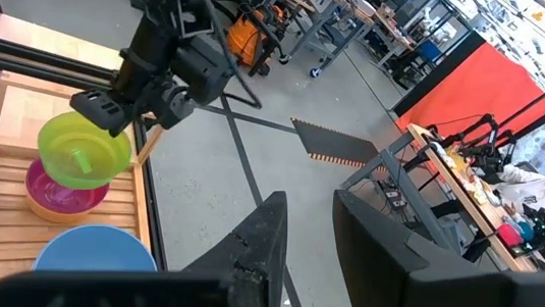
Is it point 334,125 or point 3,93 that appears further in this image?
point 334,125

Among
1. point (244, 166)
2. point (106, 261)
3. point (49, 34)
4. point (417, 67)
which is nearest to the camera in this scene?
point (106, 261)

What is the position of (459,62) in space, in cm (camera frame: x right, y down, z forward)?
(256.5, -124.1, 441.0)

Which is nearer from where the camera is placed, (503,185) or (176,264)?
(176,264)

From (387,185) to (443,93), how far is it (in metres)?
2.46

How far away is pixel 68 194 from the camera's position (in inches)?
21.90

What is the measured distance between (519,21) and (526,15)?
0.312ft

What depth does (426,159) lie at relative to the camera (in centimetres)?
278.5

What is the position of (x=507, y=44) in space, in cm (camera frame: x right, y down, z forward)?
(302.2, -140.0, 411.3)

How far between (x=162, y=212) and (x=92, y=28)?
142.8cm

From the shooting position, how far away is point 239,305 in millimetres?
39

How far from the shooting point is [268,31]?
270.8cm

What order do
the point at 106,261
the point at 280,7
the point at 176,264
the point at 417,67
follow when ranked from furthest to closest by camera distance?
the point at 417,67 → the point at 280,7 → the point at 176,264 → the point at 106,261

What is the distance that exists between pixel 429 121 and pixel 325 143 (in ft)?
7.42

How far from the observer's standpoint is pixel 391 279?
2.51 inches

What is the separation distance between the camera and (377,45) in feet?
21.28

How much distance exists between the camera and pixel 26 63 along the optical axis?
677mm

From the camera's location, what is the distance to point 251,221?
0.08 m

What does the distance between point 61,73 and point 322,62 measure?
3.90m

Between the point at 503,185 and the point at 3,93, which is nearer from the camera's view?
the point at 3,93

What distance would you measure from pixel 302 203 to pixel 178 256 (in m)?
1.07

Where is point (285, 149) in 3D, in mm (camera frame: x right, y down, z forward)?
(110, -35, 2711)

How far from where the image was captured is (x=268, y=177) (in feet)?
7.70
